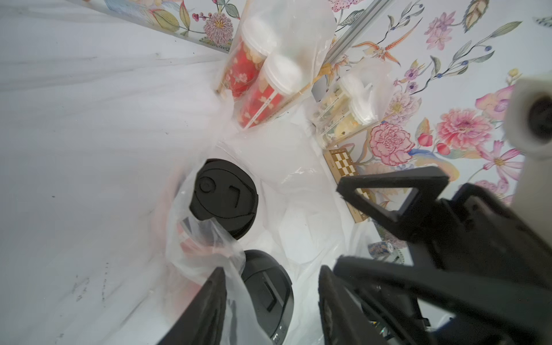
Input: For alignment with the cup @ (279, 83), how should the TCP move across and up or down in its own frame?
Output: Right 1.1 cm / up 5.6 cm.
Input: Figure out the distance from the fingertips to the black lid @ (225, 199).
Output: 9.7 cm.
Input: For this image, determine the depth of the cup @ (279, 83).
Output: 37.4 cm.
